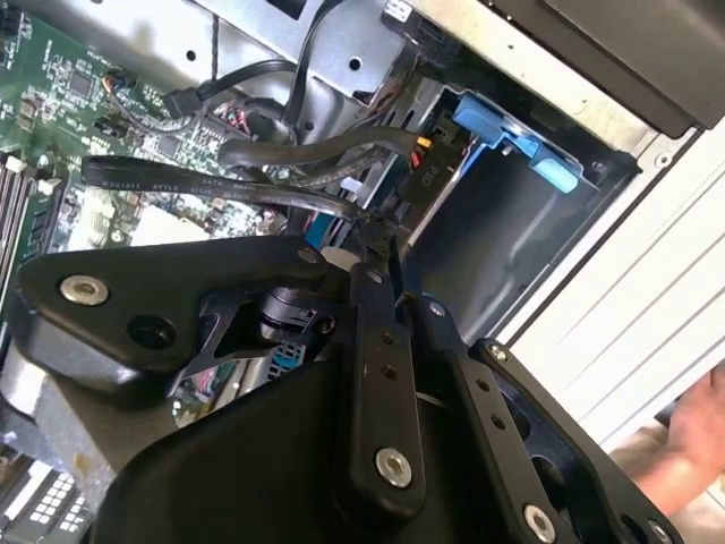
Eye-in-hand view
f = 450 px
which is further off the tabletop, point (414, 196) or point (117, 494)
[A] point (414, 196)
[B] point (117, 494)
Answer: [B] point (117, 494)
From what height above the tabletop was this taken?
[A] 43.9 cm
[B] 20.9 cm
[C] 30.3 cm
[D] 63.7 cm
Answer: [C] 30.3 cm
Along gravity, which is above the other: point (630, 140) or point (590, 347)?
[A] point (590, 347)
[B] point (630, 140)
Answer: [B] point (630, 140)
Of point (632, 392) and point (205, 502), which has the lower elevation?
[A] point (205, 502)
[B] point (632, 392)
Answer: [B] point (632, 392)
